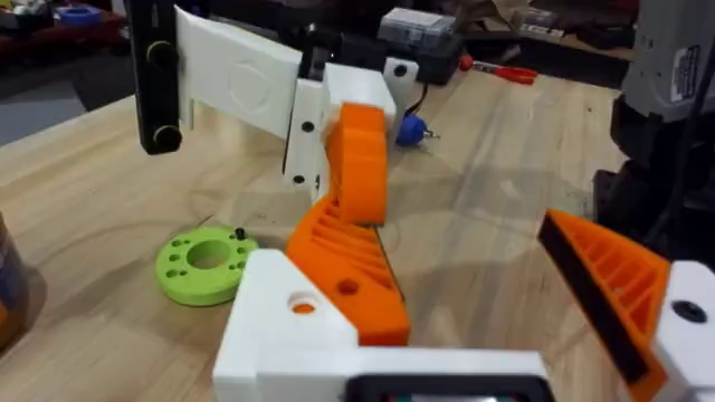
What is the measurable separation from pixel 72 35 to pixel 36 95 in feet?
0.917

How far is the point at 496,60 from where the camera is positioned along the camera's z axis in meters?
1.513

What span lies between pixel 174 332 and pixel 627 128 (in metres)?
0.442

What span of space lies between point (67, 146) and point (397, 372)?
599 mm

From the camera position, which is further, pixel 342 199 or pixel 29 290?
pixel 29 290

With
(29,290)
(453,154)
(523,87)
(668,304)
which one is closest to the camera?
(668,304)

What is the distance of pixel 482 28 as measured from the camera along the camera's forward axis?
4.800 feet

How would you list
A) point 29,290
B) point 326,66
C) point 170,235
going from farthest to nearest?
1. point 170,235
2. point 29,290
3. point 326,66

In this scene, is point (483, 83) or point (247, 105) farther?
point (483, 83)

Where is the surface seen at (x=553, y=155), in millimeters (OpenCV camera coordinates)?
(295, -73, 603)

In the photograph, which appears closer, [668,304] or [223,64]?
[668,304]

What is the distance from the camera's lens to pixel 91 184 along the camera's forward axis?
0.470m

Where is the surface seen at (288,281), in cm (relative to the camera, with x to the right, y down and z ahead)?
(-1.9, 2.2, 11.8)

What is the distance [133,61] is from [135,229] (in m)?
0.198

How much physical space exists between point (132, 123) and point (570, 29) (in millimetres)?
1614

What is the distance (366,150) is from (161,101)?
0.202m

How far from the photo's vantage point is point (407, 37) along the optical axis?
2.561 feet

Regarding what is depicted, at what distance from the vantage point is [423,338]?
336 mm

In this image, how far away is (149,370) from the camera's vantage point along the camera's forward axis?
0.975 feet

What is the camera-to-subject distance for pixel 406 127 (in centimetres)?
56.5

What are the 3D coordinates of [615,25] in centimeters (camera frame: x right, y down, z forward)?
(99.0, -68.4, 154.3)

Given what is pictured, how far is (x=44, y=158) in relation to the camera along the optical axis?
507 millimetres

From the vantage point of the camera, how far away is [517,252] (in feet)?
1.406
